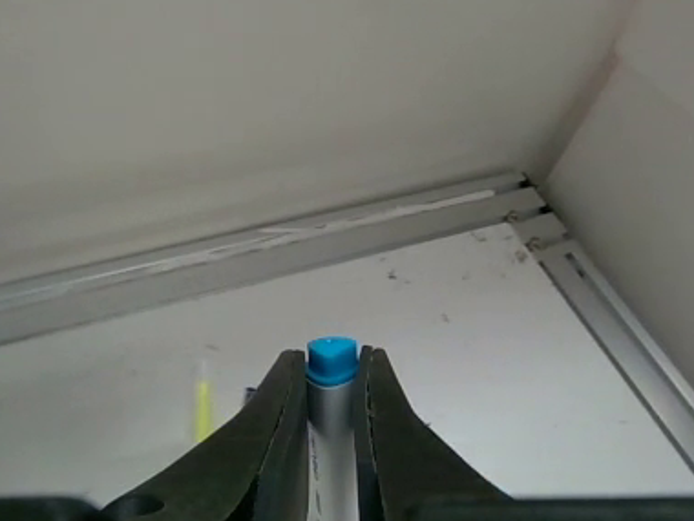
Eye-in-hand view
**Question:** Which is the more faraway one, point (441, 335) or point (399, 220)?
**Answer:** Point (399, 220)

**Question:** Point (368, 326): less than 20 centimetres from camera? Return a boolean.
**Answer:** False

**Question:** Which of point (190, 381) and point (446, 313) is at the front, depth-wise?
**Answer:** Point (190, 381)

